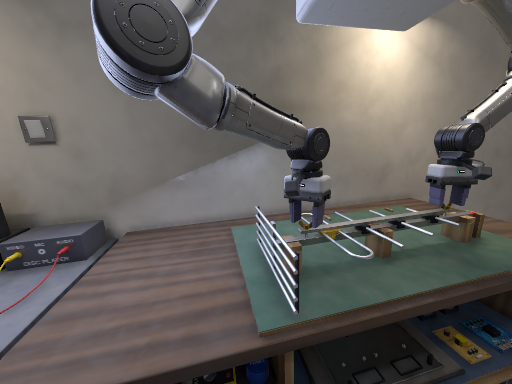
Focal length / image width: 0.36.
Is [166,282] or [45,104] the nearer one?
[166,282]

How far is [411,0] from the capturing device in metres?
0.384

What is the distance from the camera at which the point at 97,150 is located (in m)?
0.719

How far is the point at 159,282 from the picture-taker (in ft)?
1.579

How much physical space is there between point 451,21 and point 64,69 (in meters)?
1.629

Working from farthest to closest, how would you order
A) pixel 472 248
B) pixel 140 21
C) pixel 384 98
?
pixel 384 98 → pixel 472 248 → pixel 140 21

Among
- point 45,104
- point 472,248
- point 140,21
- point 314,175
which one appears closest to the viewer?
point 140,21

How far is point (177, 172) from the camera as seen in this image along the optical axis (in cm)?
79.6

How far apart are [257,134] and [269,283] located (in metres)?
0.323

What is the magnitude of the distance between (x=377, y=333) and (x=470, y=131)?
0.677 meters

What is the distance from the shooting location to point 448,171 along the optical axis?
20.59 inches

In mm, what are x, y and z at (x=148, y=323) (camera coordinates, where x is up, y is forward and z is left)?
(-246, 368, 201)

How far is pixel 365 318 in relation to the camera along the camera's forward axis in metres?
0.358

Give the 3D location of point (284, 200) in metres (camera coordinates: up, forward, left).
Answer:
(-0.040, 0.928, -0.134)

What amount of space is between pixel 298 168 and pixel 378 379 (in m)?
0.638

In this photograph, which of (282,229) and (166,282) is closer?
(166,282)

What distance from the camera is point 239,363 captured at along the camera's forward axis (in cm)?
31.3

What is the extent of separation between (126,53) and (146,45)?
0.077 ft

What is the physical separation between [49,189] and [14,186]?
100 mm

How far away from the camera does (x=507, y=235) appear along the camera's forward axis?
0.632 metres

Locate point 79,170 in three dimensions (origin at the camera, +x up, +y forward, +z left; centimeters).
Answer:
(7.9, 71.9, 64.5)

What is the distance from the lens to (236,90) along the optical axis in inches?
11.84
